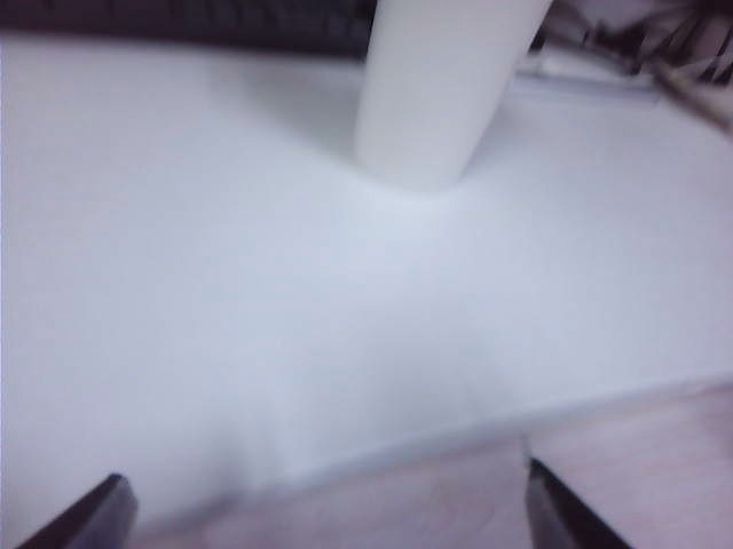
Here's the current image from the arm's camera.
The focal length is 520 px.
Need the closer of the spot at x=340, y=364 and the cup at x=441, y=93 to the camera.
Pretty sure it's the spot at x=340, y=364.
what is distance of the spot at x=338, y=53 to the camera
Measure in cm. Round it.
The camera is 40 centimeters from the spot at x=338, y=53.
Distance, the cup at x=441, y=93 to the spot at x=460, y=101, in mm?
My estimate is 11 millimeters.
